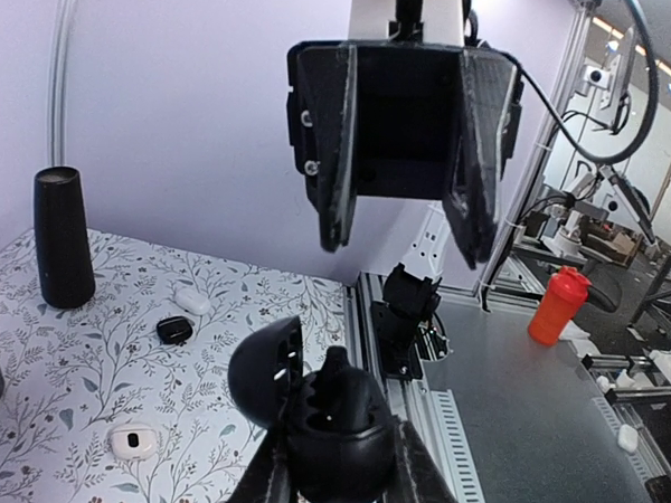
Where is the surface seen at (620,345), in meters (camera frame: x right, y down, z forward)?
(2.126, 0.719, 2.247)

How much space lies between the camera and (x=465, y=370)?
61.9 centimetres

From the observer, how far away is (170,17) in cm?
57.9

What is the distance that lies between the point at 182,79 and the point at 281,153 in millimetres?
245

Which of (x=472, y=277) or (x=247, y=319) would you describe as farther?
(x=472, y=277)

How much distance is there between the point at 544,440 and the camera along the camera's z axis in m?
0.491

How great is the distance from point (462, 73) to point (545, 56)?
2.294 feet

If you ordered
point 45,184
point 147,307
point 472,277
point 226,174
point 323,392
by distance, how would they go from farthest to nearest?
point 472,277 > point 226,174 > point 147,307 > point 45,184 > point 323,392

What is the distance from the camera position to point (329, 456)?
0.066m

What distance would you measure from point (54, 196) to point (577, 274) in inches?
37.22

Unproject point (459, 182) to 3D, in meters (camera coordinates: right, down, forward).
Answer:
(0.047, -0.026, 0.140)

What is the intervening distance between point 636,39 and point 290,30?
24.38 inches

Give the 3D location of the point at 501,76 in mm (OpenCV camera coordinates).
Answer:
(58, -61, 115)

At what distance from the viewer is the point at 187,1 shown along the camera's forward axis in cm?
56.7

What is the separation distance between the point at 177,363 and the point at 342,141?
1.592 feet

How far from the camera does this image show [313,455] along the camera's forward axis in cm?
6.8

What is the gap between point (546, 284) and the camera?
1.039 metres

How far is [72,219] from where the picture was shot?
1.503 feet

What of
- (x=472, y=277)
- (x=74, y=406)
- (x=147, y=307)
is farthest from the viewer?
(x=472, y=277)

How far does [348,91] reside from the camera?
0.113 meters

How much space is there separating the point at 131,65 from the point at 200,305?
1.612ft

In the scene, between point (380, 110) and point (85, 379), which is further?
point (85, 379)

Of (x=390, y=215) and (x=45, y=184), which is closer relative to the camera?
(x=45, y=184)
